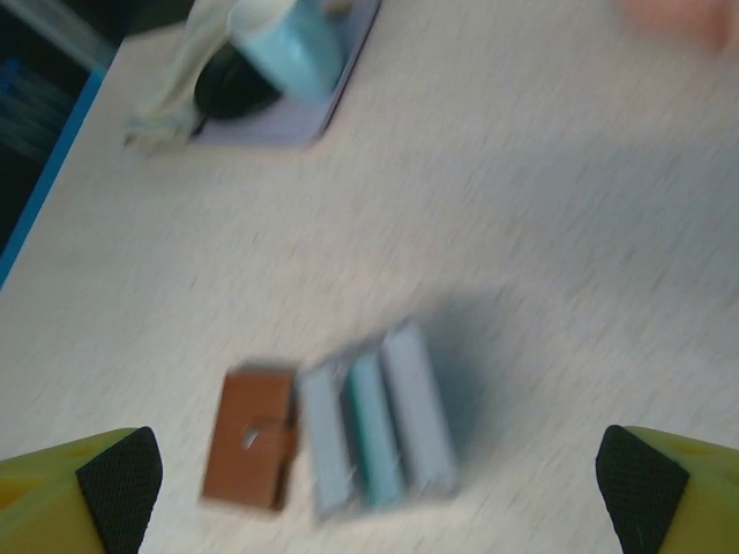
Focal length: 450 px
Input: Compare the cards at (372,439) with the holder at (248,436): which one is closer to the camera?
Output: Going with the cards.
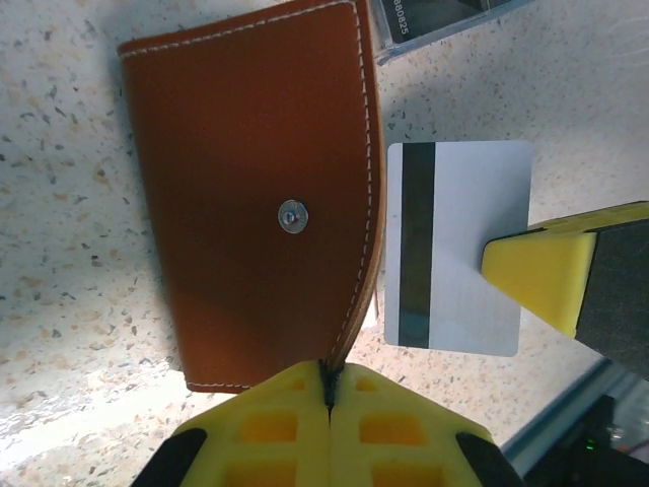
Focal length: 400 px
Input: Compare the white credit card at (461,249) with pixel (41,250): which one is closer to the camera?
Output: Going with pixel (41,250).
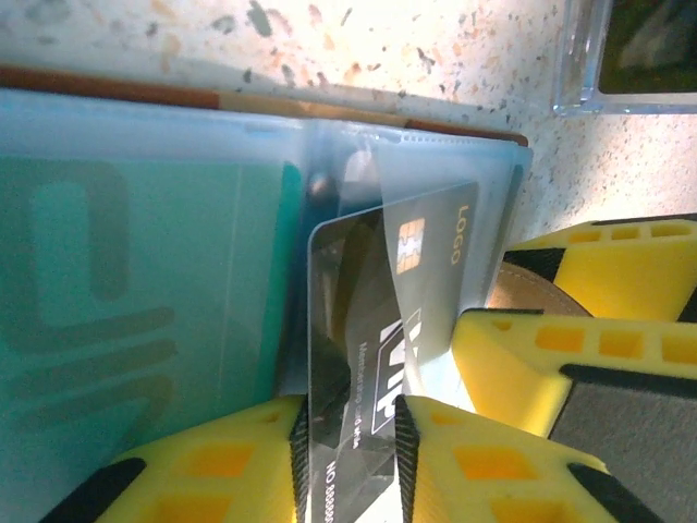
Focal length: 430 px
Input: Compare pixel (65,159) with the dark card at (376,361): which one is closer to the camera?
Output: Going with pixel (65,159).
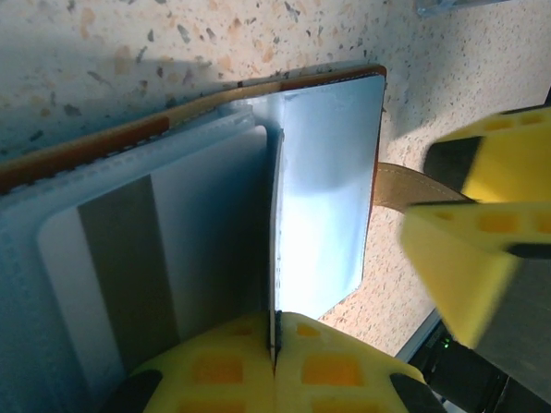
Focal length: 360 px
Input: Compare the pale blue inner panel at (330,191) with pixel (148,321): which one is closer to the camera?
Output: Going with pixel (148,321).
